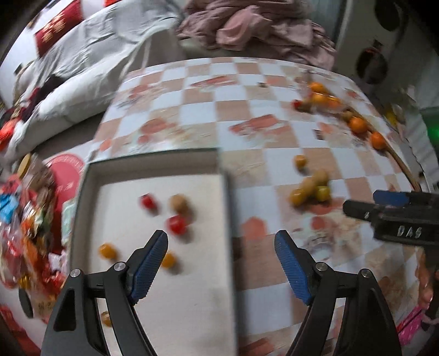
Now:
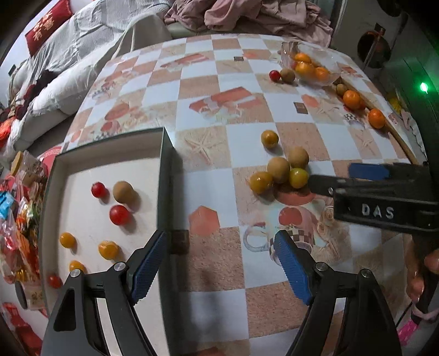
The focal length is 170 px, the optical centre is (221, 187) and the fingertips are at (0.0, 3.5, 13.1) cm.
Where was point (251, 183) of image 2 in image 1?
[289, 198]
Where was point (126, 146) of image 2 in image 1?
[178, 161]
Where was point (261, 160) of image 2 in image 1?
[295, 180]
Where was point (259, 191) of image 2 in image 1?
[297, 203]
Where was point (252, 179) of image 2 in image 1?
[290, 195]
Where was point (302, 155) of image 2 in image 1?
[324, 175]
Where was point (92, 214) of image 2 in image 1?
[139, 224]
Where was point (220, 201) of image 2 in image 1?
[265, 212]
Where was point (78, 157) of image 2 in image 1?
[116, 168]
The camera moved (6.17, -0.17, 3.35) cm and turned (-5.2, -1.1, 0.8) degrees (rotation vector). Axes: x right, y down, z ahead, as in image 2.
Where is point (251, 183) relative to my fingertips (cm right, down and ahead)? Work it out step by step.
Same point in image 1: (289, 198)
Lens distortion: too large to triangulate
Depth ≈ 16.3 cm
Right of the camera = (x - centre x) × depth / focal length = (251 - 221) × 16.3 / 170 = 2.9 cm
Down from the camera = (y - centre y) × depth / focal length = (183 - 187) × 16.3 / 170 = -0.4 cm
From the fingertips = (right, down, depth) - fingertips = (2.9, -0.4, 16.3) - (0.0, 3.5, 13.1) = (2.9, -3.9, 3.2) cm
Between the fingers? no
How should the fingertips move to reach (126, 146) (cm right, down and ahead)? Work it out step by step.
Same point in image 1: (178, 161)
Lens distortion: too large to triangulate
Depth ≈ 18.8 cm
Right of the camera ≈ -12.1 cm
Down from the camera ≈ -5.3 cm
From the fingertips = (right, down, depth) - fingertips = (-12.1, -5.3, 18.8) - (0.0, 3.5, 13.1) = (-12.1, -8.8, 5.7) cm
Between the fingers? no
